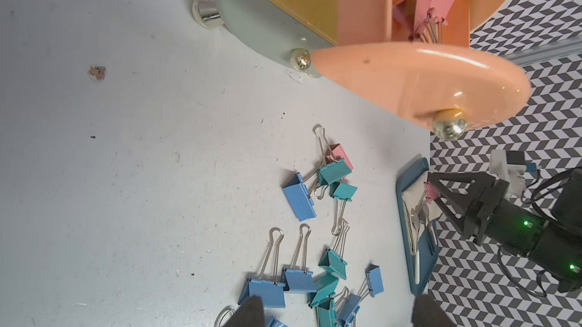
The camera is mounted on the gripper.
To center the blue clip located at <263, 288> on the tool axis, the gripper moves 68 millimeters to the left and 160 millimeters down.
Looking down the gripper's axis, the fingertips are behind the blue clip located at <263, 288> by 126 millimeters.
